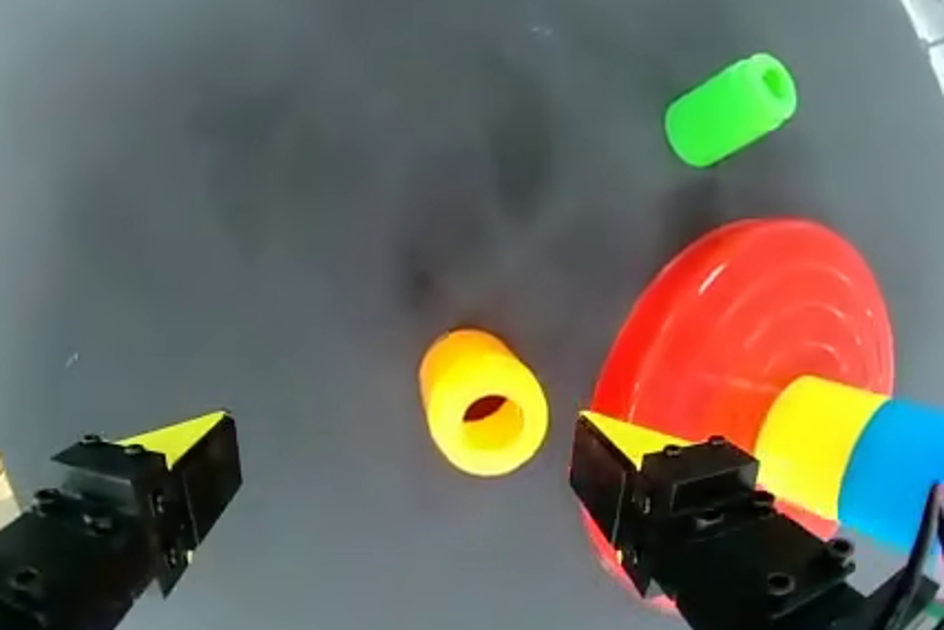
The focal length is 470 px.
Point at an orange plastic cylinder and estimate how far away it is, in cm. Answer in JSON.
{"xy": [485, 405], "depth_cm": 10.4}
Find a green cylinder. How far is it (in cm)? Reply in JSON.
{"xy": [746, 100], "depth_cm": 11.2}
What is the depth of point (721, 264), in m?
0.13
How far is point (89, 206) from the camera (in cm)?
15.6
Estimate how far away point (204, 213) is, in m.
0.16
